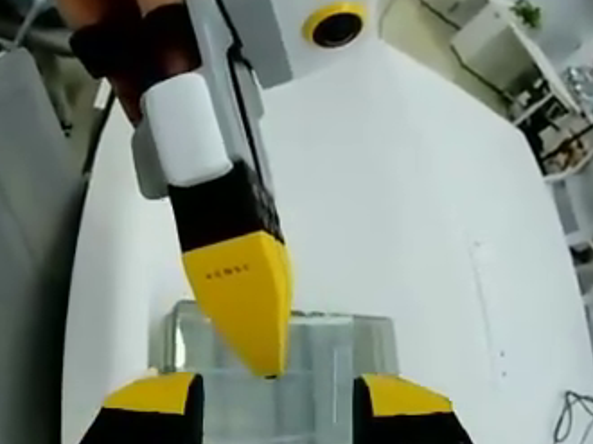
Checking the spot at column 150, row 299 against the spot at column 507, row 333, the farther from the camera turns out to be the spot at column 507, row 333.
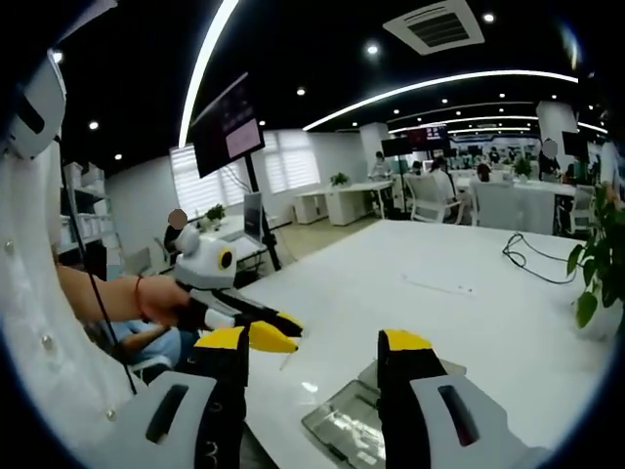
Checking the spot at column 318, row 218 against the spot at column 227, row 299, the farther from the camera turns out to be the spot at column 318, row 218.
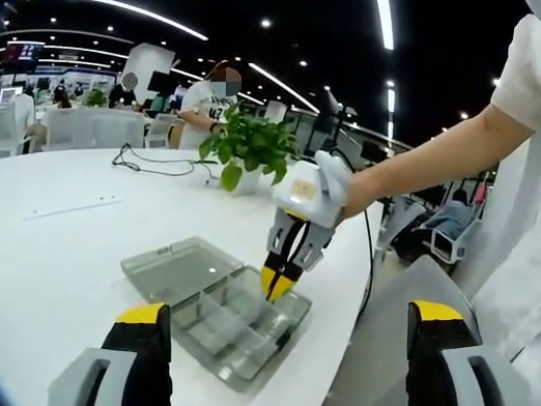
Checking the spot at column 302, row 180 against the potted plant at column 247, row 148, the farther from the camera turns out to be the potted plant at column 247, row 148.
